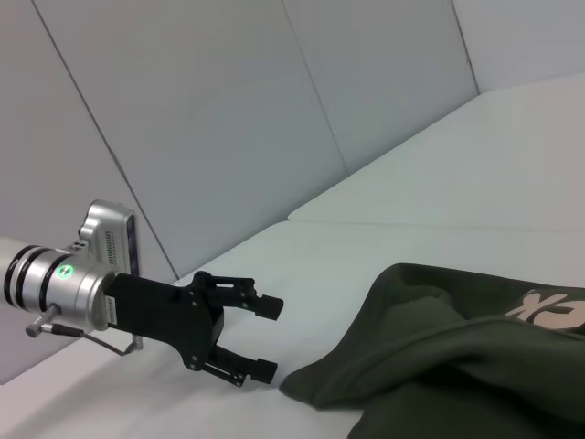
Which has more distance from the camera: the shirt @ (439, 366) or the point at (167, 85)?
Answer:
the point at (167, 85)
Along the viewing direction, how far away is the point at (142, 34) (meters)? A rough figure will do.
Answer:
0.84 meters
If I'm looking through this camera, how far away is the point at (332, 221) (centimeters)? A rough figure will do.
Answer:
84 centimeters
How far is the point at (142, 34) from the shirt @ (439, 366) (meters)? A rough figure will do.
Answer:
0.70 meters
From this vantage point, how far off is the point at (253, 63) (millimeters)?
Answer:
940 millimeters
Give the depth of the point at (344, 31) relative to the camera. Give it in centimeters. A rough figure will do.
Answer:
104 centimeters
